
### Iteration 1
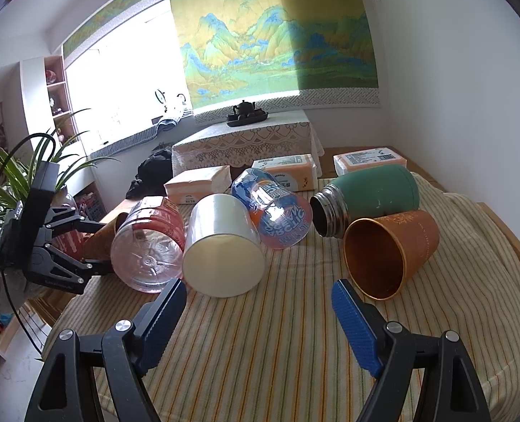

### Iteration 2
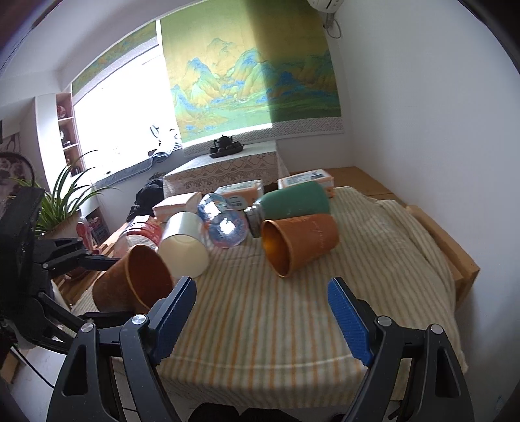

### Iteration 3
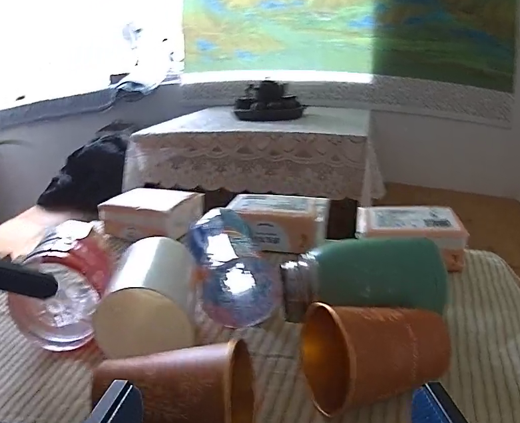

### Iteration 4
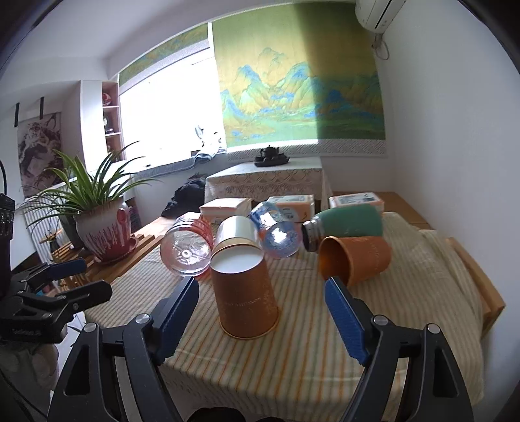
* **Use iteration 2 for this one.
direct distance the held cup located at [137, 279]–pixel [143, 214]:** 58 inches
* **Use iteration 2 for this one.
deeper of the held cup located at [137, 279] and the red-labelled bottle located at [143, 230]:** the red-labelled bottle
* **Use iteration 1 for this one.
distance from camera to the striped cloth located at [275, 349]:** 6 inches
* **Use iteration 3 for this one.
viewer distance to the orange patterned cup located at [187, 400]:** 7 inches
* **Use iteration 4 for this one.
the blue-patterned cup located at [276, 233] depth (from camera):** 13 inches
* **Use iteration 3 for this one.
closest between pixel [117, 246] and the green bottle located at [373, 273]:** the green bottle located at [373, 273]
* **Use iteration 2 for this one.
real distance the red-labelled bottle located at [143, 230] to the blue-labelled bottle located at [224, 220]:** 5 inches
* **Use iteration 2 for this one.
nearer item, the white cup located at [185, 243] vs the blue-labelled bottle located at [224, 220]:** the white cup
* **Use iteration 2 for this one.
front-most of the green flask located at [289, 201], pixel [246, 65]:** the green flask located at [289, 201]
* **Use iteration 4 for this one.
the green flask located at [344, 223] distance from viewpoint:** 11 inches
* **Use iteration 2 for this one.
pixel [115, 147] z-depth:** 89 inches
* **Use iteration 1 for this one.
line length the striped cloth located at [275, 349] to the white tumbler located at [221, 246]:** 4 inches
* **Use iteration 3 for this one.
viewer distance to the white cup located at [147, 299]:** 10 inches
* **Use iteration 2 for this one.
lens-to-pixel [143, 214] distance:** 56 inches
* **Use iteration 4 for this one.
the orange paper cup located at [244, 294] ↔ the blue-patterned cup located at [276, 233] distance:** 6 inches
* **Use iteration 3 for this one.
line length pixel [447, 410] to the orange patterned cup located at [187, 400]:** 5 inches
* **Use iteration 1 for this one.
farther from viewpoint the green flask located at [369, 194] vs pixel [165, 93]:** pixel [165, 93]
